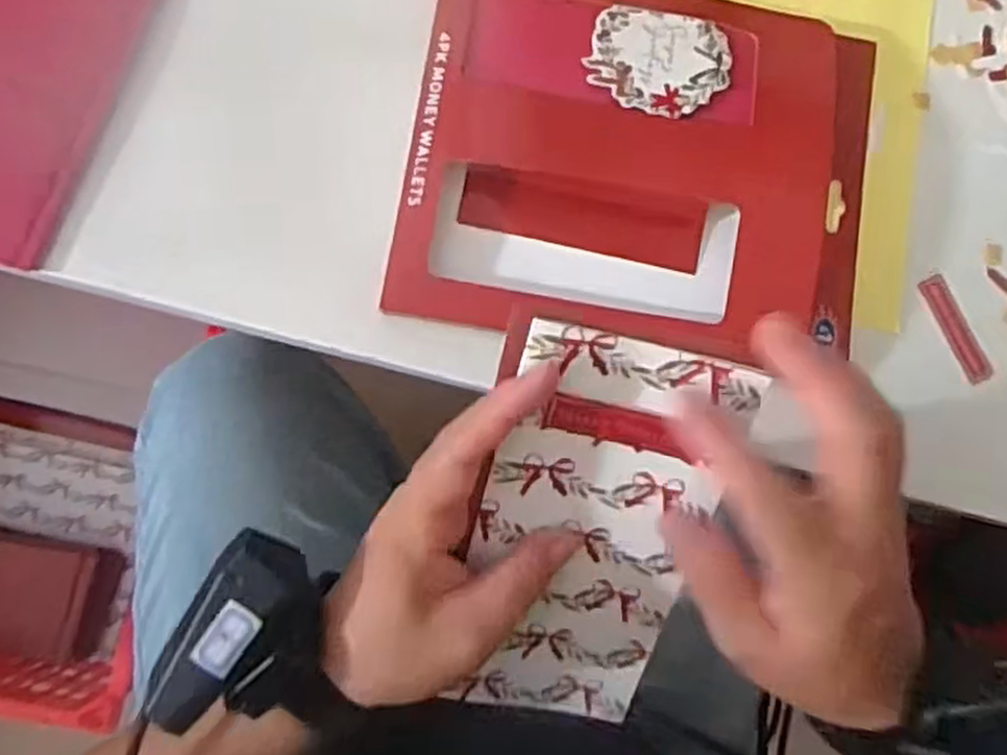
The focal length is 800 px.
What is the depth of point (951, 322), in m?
0.421
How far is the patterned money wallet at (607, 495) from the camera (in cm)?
31.4
